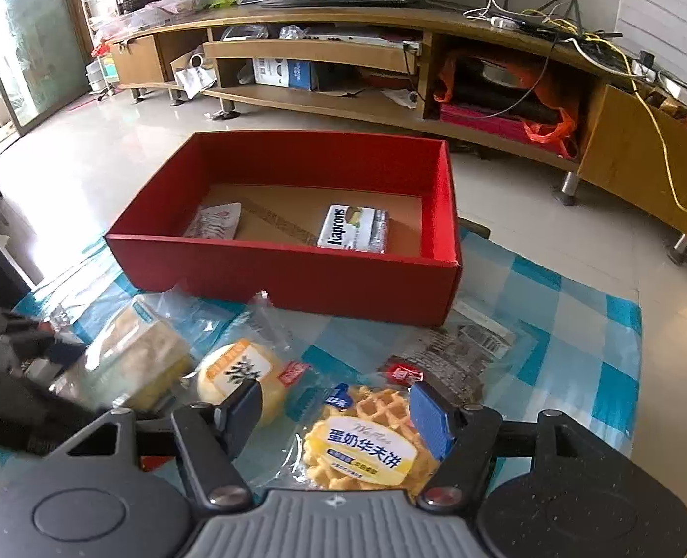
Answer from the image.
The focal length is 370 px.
[request] Tell me the distance between the camera and the surface at <389, 328>.
[reply] ~28.0 centimetres.
[request] Tell me the distance between the camera and the TV cabinet at <381, 60>.
[reply] ~72.3 centimetres.
[request] Tell me the distance between the camera and the small white packet at <214, 220>.
[reply] ~34.6 centimetres.
[request] Tell me the distance between the camera and the red box at <292, 271>.
[reply] ~25.5 centimetres.
[request] Tell me the distance between the camera and the dark-printed packet at <454, 355>.
[reply] ~24.8 centimetres.
[request] Tell me the distance between the camera and the waffle pack at <364, 445>.
[reply] ~18.1 centimetres.
[request] What's the camera's distance to the cloth at <577, 355>?
[reply] ~25.7 centimetres.
